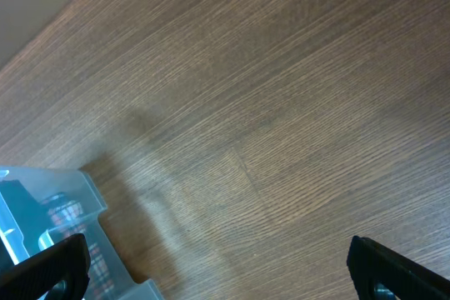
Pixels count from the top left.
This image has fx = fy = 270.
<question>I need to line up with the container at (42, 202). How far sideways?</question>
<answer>0.196 m left</answer>
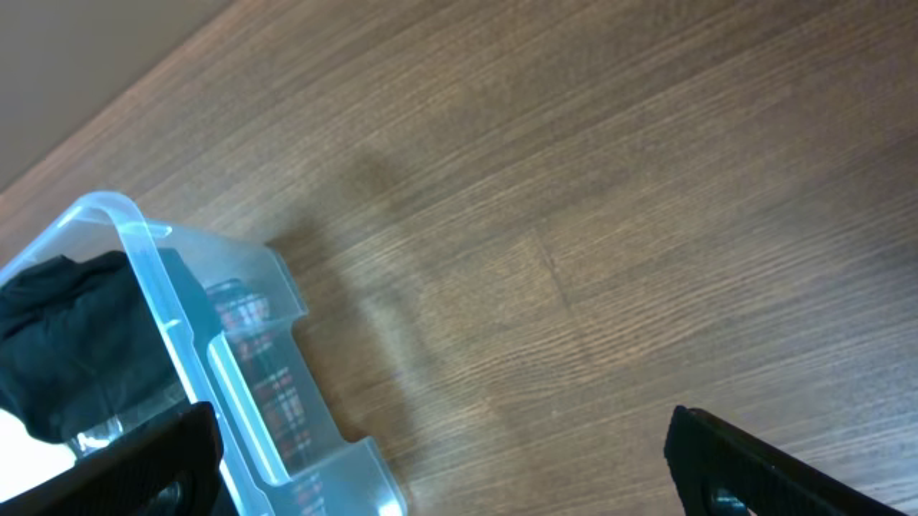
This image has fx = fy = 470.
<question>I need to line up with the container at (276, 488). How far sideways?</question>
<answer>0.089 m left</answer>
